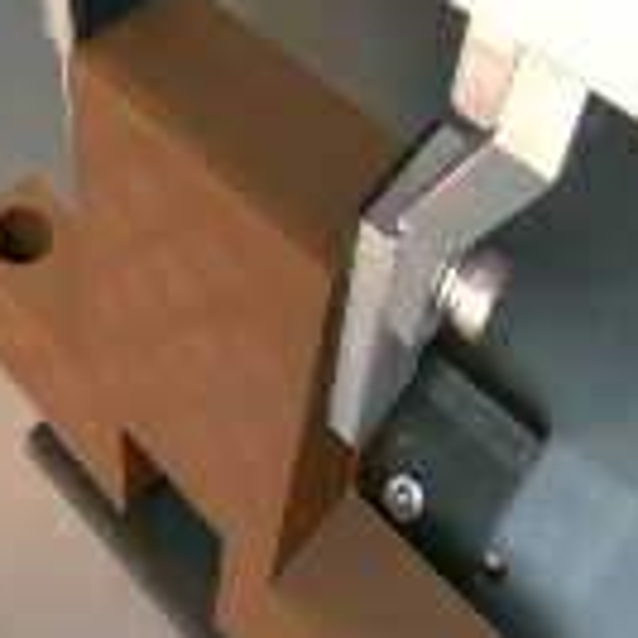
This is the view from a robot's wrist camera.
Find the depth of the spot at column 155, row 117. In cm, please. 12.7 centimetres
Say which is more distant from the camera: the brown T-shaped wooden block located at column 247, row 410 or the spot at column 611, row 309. The spot at column 611, row 309
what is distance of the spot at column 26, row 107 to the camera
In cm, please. 27.0 centimetres
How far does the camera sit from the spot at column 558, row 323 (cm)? 20.9 centimetres
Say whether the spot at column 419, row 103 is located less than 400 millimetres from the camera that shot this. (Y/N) Y
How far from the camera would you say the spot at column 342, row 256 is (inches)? 4.5 inches
